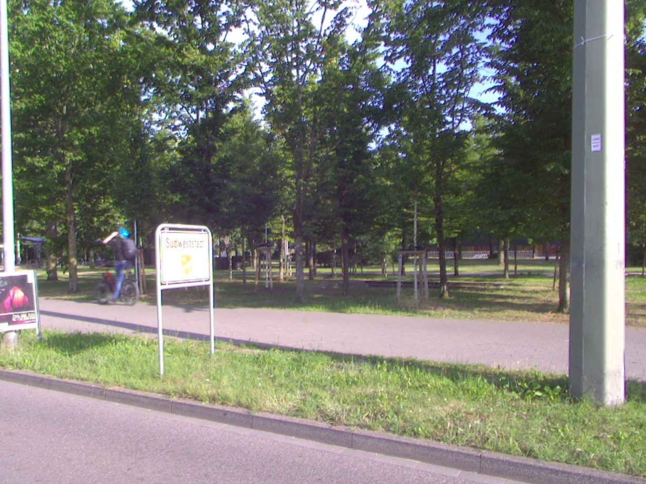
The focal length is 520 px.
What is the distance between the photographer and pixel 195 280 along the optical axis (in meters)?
6.47

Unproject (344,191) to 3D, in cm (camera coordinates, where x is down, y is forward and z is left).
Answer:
(-149, 1624, -61)

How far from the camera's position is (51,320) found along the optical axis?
33.5ft

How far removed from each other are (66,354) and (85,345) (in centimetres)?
42

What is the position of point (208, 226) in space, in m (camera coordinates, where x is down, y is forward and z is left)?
(-0.44, 14.73, 3.33)

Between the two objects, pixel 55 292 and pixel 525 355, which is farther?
pixel 55 292

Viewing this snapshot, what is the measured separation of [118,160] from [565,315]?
14.3 meters

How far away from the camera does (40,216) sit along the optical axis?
673 inches

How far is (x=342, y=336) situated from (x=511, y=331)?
2725mm

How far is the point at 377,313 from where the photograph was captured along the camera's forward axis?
35.1 feet

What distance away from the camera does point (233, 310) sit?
37.5 feet

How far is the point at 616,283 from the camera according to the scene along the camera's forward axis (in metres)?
4.84

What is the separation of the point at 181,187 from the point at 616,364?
1120cm

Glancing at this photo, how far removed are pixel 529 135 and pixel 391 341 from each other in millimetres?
4835

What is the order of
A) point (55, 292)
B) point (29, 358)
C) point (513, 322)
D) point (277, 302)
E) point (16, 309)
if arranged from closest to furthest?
point (29, 358) < point (16, 309) < point (513, 322) < point (277, 302) < point (55, 292)

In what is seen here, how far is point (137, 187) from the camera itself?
15.8 meters

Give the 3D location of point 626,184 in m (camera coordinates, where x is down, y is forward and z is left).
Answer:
(-0.48, 4.88, -2.64)

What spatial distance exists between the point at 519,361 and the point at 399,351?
1.47 meters

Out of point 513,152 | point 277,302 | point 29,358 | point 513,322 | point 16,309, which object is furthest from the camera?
point 277,302

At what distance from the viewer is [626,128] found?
4.92 metres

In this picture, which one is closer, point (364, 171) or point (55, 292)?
point (364, 171)

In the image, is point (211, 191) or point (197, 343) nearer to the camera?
point (197, 343)

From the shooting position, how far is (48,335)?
27.2ft
